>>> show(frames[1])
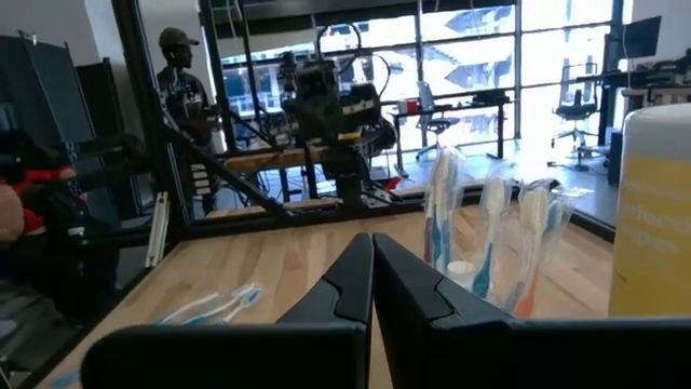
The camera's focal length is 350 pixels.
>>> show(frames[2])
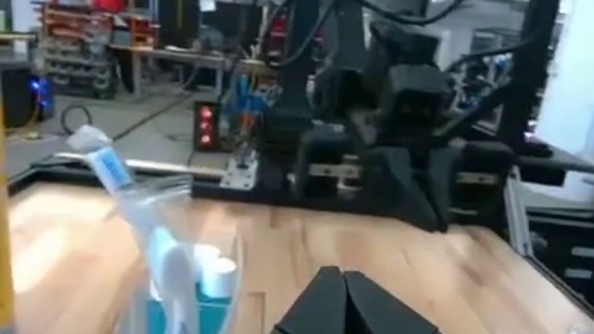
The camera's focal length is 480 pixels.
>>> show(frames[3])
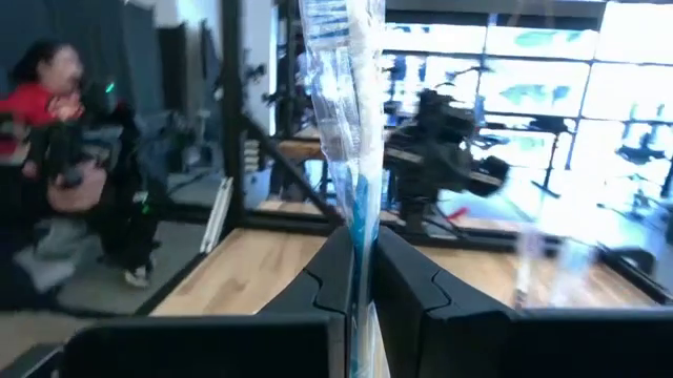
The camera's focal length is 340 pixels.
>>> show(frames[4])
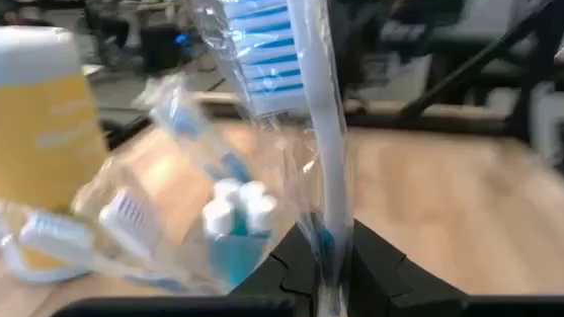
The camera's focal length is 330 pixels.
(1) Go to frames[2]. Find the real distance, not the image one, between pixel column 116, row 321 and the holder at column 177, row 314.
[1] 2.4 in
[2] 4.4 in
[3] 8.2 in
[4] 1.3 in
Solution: 3
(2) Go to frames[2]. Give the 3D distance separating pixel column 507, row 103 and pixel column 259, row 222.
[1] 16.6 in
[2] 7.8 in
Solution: 1
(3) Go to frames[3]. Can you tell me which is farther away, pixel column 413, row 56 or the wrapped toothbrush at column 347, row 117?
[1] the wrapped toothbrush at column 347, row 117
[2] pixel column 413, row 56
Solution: 2
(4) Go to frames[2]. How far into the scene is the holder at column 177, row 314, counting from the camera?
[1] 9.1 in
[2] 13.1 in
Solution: 1
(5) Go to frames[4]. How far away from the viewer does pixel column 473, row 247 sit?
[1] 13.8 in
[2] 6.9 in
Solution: 1
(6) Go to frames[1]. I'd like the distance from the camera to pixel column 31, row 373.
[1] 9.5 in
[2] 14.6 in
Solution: 2
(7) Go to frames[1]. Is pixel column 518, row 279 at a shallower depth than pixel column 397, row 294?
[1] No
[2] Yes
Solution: 1
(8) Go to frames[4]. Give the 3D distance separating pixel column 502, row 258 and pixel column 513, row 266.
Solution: 0.5 in
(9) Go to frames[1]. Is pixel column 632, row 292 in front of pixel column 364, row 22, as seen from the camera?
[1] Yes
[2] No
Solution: 1
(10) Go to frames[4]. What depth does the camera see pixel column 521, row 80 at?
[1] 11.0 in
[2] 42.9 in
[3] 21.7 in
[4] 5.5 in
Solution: 3
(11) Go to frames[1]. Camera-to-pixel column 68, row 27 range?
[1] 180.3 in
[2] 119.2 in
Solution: 2
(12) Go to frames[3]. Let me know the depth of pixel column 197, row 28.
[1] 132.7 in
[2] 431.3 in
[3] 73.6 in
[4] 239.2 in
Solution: 1
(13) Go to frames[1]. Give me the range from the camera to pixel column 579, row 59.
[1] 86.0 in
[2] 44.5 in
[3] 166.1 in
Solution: 3
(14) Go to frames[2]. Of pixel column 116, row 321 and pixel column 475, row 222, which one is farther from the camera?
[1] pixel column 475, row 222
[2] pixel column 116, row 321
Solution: 1
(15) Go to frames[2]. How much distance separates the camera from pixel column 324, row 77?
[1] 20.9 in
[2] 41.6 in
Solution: 1
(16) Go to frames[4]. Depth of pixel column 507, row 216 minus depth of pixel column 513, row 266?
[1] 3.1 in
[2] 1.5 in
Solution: 1
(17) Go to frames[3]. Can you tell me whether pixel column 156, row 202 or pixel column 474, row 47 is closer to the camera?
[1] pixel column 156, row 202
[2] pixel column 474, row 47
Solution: 1
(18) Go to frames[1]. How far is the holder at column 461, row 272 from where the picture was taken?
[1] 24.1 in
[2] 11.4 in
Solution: 2
